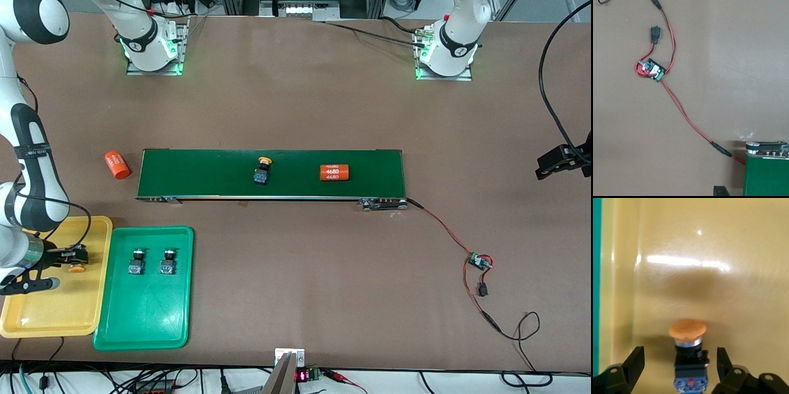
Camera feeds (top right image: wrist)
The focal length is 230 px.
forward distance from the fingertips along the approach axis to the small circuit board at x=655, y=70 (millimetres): 382
